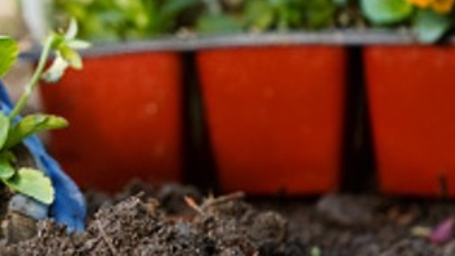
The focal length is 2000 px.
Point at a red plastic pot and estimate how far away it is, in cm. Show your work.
Location: (441, 117)
Edge pixels: (430, 46), (454, 197)
Size in the image = √((454 − 430)² + (197 − 46)²) = 153 px
Actual size ≈ 10.3 cm
Depth = focal length × actual size / size in the image = 2000 × 10.3 / 153 = 134.6 cm
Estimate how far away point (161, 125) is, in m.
1.388
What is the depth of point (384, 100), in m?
1.363
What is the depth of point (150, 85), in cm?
138.3
